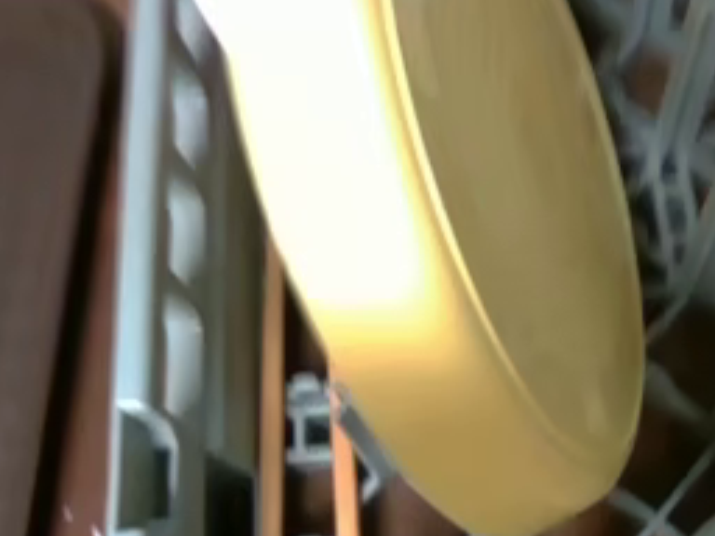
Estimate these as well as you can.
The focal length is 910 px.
Operator: Report the point-to-point distance between the yellow plate at 453,188 and the spot at 233,383.
Robot: 0.147 metres
Operator: Estimate how far from the lens the spot at 705,453 is.
Robot: 0.280 metres
Operator: which one is more distant the spot at 694,294 or the yellow plate at 453,188
Robot: the spot at 694,294
